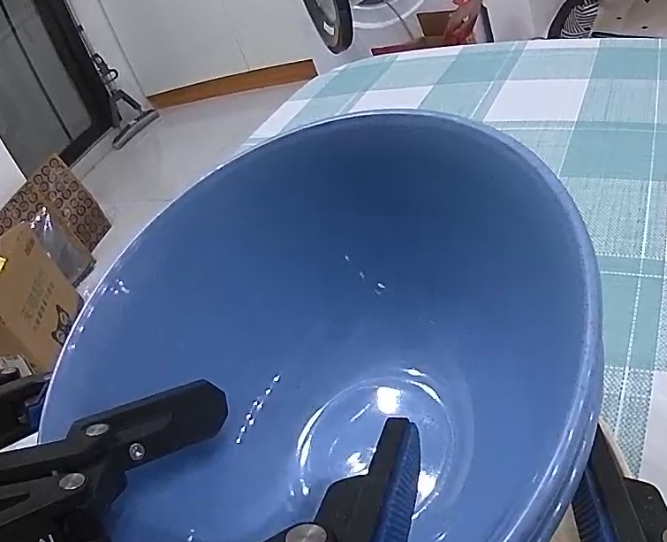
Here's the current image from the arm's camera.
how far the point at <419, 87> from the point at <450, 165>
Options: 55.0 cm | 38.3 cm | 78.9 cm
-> 38.3 cm
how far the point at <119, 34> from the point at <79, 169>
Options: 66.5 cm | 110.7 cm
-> 66.5 cm
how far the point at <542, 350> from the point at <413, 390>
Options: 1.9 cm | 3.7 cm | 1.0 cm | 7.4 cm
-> 7.4 cm
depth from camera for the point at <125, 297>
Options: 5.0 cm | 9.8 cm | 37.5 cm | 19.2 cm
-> 19.2 cm
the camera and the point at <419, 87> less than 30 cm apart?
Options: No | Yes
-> No
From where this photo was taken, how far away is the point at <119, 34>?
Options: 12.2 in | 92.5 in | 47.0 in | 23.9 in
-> 92.5 in
